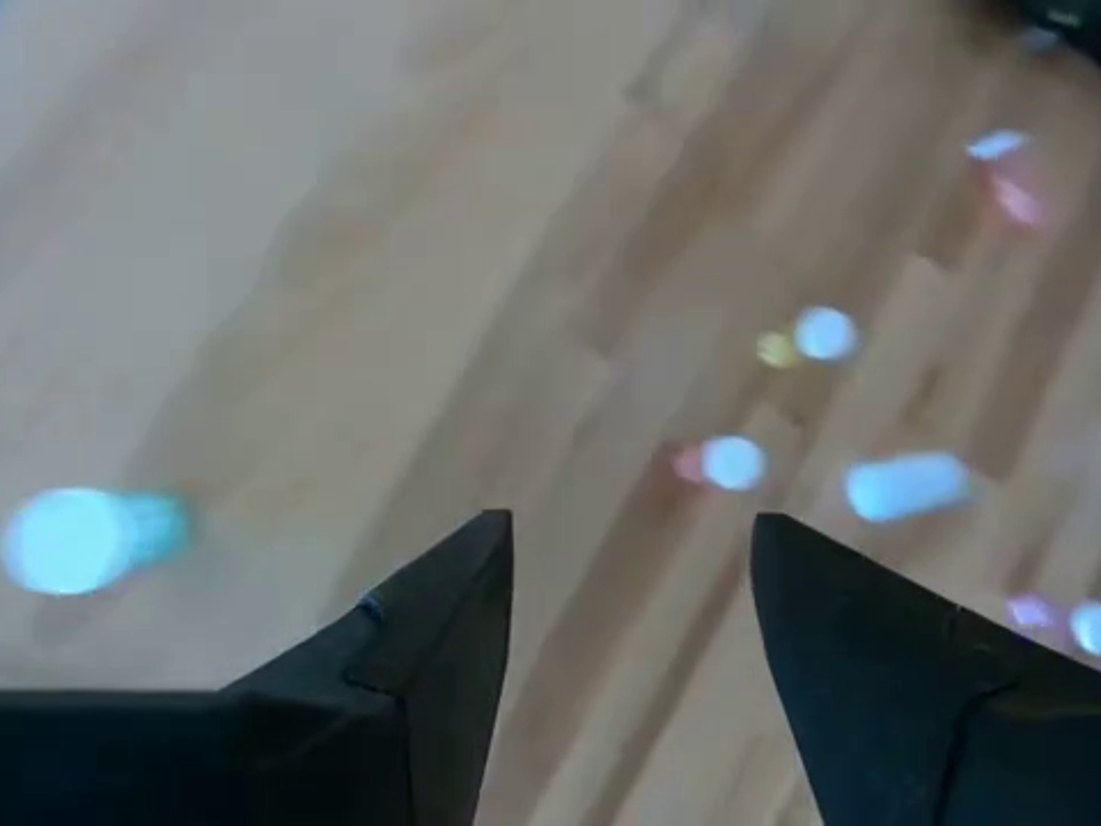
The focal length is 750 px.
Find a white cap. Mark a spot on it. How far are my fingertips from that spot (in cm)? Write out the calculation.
Where the fingertips would meet: at (647, 549), depth ≈ 11.0 cm
White cap: at (69, 540), depth ≈ 18.3 cm
Ahead = object depth - fingertip depth = 18.3 - 11.0 = 7.3 cm
Right of the fingertips ≈ -13.6 cm
Down from the fingertips ≈ 1.1 cm
Straight-line distance = √(ahead² + right² + down²) = √(7.3² + (-13.6)² + 1.1²) = 15.5 cm
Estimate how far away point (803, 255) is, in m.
0.46
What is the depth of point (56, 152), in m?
0.24
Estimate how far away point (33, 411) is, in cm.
23.6
